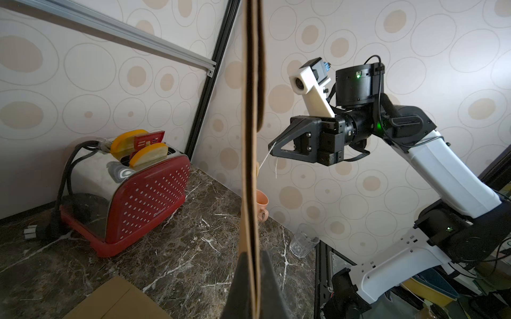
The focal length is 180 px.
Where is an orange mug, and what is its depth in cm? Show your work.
Position in the image: (261, 198)
Edge pixels: (261, 191), (264, 221)
Span in the image = sqrt((264 - 261)**2 + (221 - 191)**2) = 30 px
True span ~ 11.1 cm
Depth = focal length * true span / span in the image = 180 * 11.1 / 30 = 66.6 cm
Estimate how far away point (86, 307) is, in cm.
32.5
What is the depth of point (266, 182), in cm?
82.8
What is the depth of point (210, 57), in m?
0.75
